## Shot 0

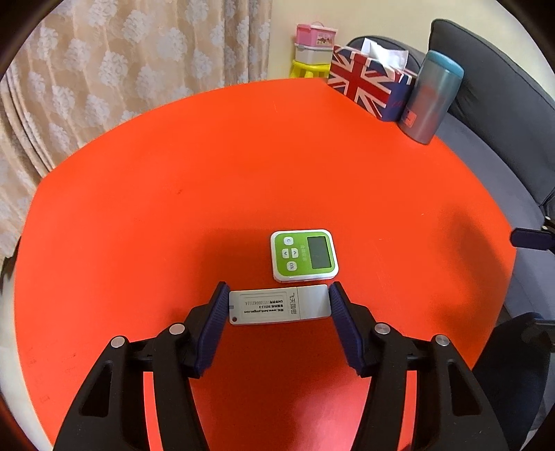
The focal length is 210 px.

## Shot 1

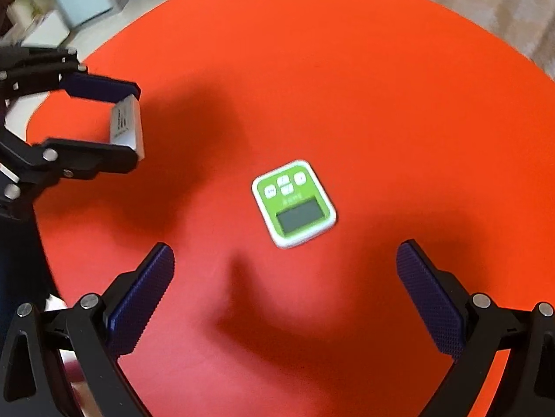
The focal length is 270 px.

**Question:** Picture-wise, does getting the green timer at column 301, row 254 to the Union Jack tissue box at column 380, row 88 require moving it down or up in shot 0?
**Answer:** up

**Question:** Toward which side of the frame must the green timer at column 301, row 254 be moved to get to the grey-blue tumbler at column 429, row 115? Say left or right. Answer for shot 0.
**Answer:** right

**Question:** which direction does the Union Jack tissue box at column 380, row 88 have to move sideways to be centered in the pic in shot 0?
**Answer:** left

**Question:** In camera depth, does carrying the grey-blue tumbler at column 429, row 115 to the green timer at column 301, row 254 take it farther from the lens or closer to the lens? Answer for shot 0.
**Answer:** closer

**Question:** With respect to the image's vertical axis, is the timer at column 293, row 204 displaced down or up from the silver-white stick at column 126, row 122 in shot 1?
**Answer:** down

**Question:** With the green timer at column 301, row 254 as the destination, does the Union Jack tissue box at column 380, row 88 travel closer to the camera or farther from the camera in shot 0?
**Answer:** closer

